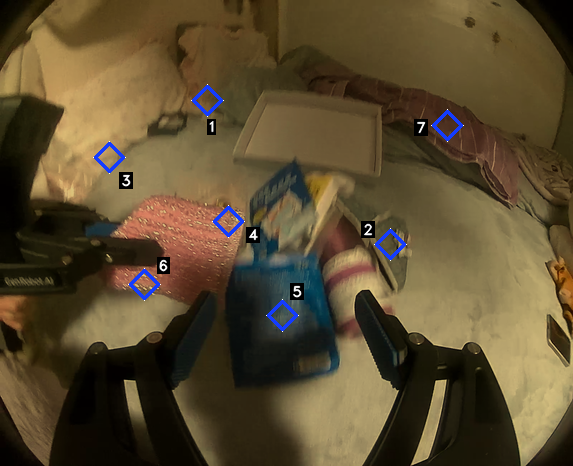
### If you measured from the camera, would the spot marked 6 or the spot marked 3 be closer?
the spot marked 6

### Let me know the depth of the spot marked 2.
9.0 inches

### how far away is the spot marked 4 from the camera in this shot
6.1 inches

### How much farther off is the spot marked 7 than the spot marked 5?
7.2 inches

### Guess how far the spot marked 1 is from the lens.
28.2 inches

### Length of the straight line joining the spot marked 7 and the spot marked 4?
22.2 inches

